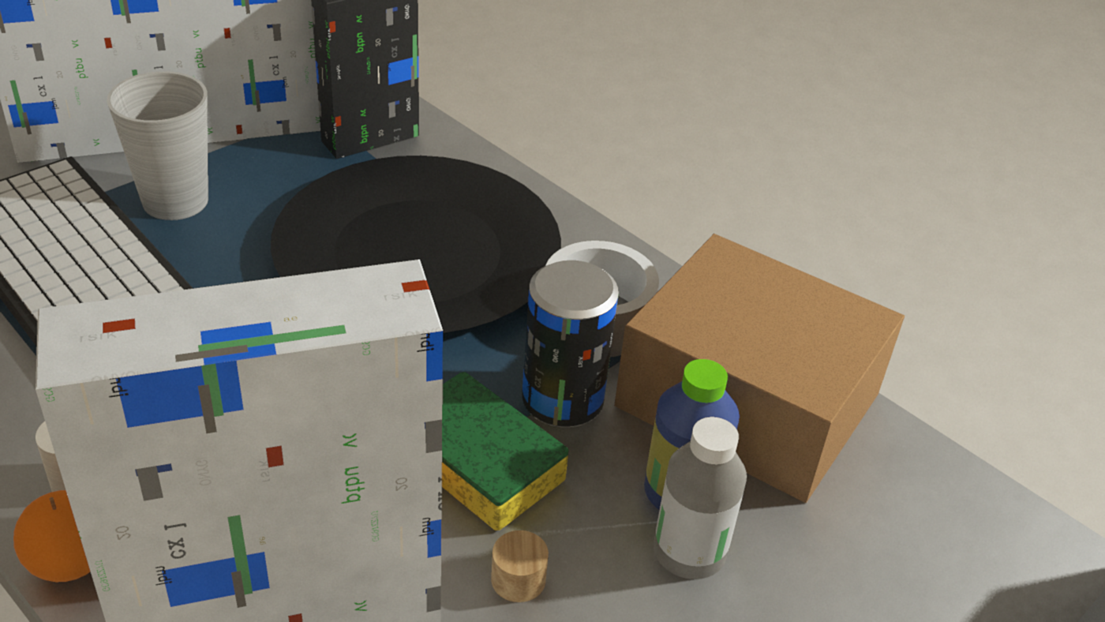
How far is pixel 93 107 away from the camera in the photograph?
1163 millimetres

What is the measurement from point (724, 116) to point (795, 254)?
0.509m

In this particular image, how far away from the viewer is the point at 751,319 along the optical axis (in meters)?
0.939

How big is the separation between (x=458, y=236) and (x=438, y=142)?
0.537 ft

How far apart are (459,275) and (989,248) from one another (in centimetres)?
172.2

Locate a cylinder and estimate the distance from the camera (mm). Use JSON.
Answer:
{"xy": [519, 566], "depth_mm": 823}

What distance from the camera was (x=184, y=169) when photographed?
1089 mm

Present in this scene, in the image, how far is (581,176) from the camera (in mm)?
2599

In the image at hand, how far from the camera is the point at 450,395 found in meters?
0.932

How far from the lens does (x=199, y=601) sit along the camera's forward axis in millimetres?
676

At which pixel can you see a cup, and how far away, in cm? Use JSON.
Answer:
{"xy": [164, 144], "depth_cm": 106.0}

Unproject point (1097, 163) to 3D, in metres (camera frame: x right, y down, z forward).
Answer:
(1.233, -0.333, 2.767)

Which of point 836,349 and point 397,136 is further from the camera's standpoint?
point 397,136

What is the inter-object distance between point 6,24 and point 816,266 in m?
1.678

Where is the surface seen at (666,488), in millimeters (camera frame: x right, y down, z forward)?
(77, 121, 831)

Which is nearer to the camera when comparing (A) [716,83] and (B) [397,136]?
(B) [397,136]

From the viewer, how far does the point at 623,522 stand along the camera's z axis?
89.5cm

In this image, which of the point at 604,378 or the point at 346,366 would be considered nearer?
the point at 346,366

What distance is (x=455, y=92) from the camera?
9.247ft
